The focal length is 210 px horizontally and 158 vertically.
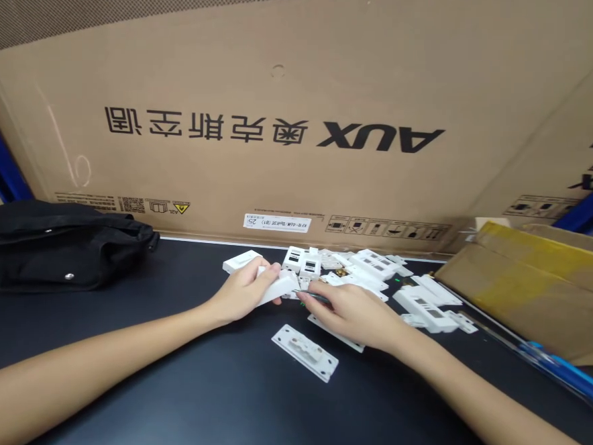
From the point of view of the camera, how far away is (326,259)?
0.505 metres

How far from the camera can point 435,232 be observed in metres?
0.573

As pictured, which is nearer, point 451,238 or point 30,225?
point 30,225

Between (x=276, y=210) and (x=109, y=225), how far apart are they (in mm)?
314

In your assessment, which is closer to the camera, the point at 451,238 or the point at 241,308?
the point at 241,308

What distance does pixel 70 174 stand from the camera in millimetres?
319

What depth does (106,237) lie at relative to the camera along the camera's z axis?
0.879 ft

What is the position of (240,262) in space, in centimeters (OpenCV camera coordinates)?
(-10.1, 9.7, 37.8)

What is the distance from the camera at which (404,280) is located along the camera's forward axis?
1.674 ft

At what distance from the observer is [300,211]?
473 millimetres

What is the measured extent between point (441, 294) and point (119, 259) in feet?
1.866

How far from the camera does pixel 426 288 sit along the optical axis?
495 mm

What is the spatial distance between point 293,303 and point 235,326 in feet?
0.357

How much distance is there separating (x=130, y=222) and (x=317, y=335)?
0.360 m

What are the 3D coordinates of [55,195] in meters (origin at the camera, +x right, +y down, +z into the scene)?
(-0.511, -0.075, 0.335)

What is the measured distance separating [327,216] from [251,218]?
0.161m

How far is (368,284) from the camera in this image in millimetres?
463

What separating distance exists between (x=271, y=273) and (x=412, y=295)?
0.885 ft

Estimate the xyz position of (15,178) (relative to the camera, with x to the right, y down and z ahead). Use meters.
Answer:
(-0.554, -0.115, 0.288)

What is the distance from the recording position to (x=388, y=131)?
1.323ft
